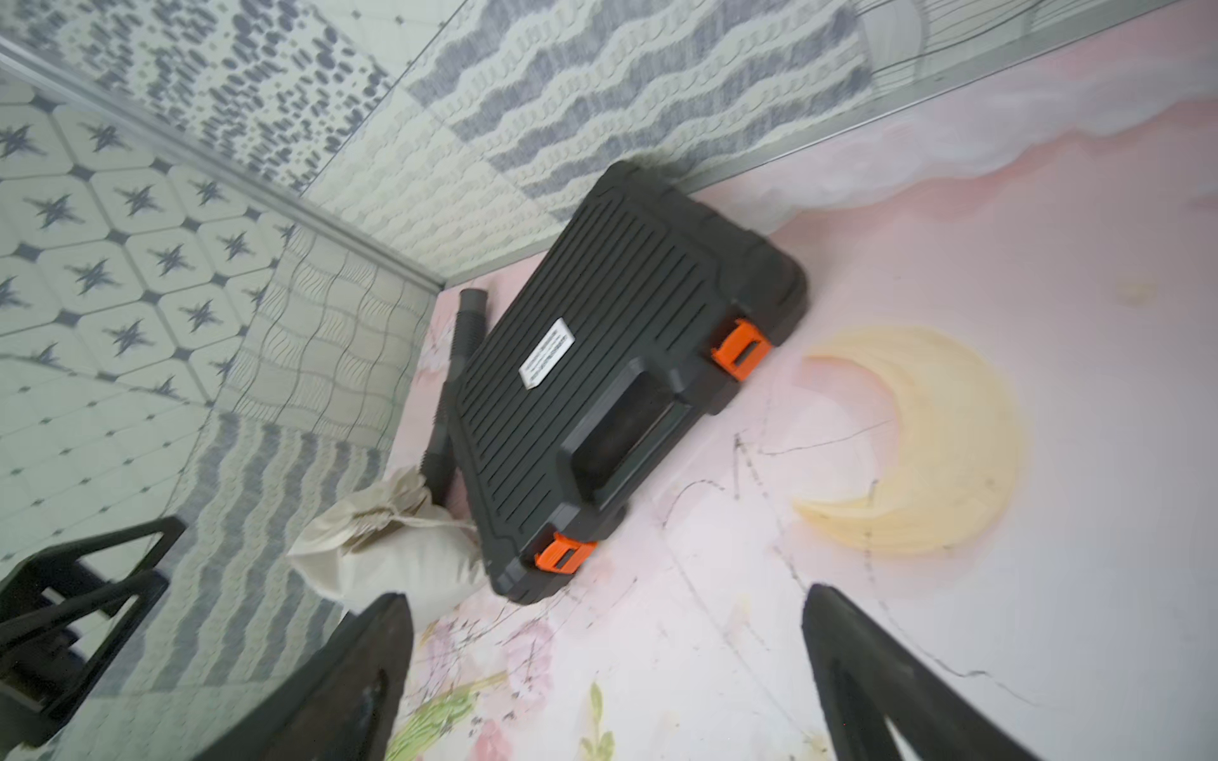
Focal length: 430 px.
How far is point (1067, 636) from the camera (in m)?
0.215
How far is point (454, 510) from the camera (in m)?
0.592
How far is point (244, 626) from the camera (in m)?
0.652
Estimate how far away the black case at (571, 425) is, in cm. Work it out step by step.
True span ≈ 34.9 cm
Endpoints: (482, 547), (722, 219)
Span in the image = √((722 − 482)² + (547 − 219)²) = 406 px
Distance = focal length × true span / span in the image = 430 × 34.9 / 406 = 37.0 cm
